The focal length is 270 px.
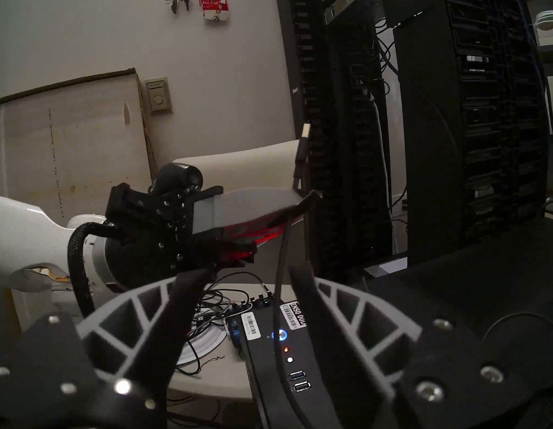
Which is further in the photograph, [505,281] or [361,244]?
[361,244]

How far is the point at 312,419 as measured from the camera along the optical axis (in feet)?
0.653

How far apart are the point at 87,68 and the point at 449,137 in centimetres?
117.8

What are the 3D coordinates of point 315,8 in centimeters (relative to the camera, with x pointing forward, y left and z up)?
(91.7, -15.9, 77.3)

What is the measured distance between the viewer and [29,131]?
763mm

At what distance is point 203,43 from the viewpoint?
0.954m

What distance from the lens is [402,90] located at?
50.0 cm

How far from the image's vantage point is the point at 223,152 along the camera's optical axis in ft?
3.498

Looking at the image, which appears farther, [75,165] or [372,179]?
[372,179]

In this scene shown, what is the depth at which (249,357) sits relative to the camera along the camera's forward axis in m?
0.270

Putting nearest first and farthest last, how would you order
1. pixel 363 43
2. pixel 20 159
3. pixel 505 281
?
pixel 505 281, pixel 20 159, pixel 363 43

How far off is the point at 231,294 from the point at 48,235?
614 mm

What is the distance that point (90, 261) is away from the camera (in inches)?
8.40

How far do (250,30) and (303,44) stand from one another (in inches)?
9.00

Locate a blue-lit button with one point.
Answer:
(282, 335)

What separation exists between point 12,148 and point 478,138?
1340 millimetres

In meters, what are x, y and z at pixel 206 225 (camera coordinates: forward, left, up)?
(0.177, 0.047, -0.008)

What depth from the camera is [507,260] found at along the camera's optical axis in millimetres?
367
